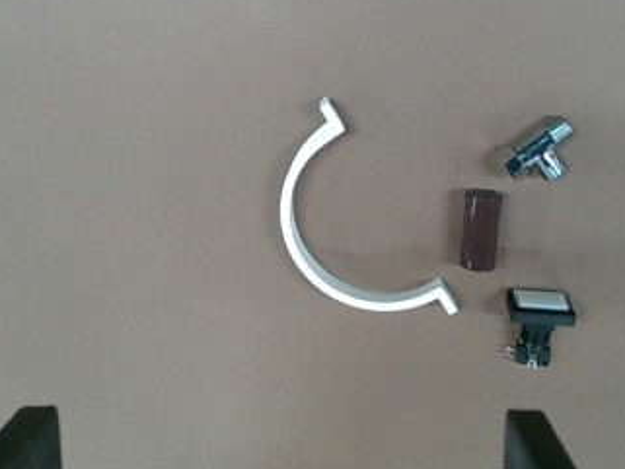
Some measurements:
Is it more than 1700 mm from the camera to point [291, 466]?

no

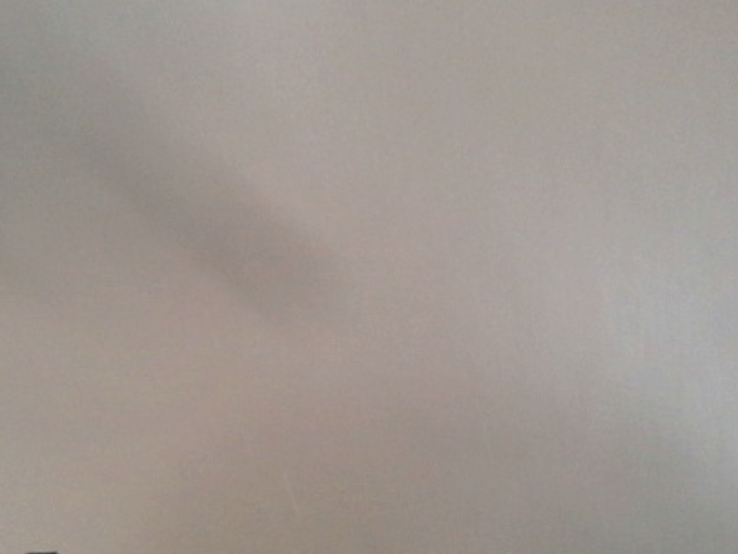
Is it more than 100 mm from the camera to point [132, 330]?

yes

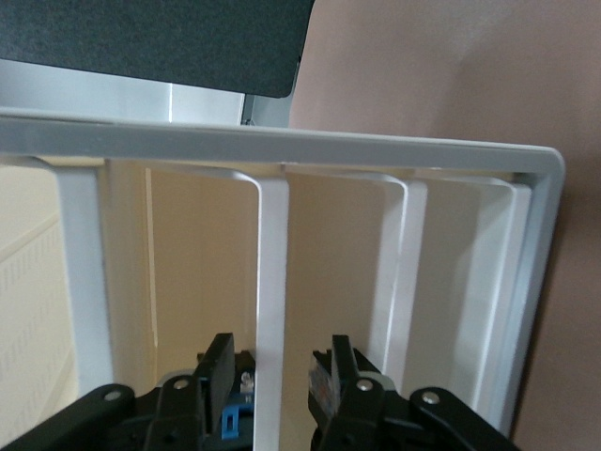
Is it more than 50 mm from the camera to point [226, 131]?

yes

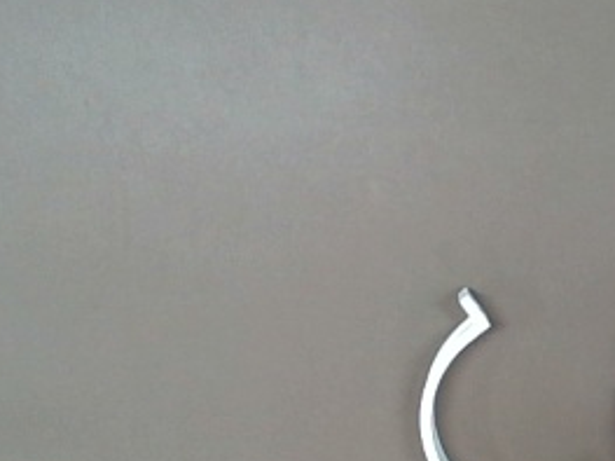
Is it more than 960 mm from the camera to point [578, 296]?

no

